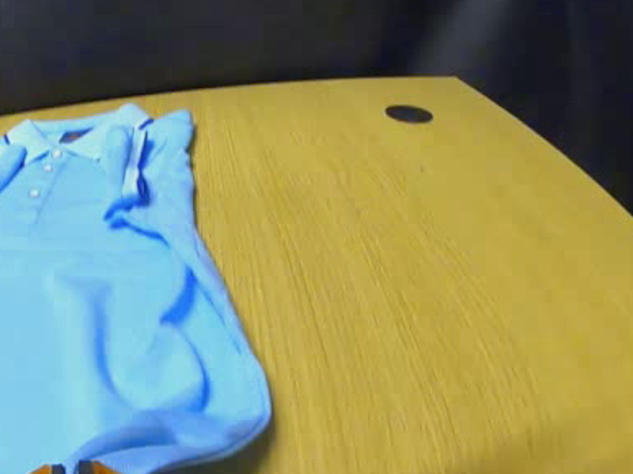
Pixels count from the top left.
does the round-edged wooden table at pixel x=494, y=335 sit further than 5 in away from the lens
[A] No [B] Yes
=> [B]
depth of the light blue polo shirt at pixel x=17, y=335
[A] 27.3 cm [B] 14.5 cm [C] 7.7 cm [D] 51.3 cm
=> [A]
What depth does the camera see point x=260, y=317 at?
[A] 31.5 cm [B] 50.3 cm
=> [A]
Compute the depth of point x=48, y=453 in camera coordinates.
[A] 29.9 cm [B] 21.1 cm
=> [B]
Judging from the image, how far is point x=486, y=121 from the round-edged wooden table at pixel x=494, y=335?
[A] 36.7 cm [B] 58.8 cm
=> [A]
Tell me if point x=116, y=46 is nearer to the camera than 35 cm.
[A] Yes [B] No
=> [B]
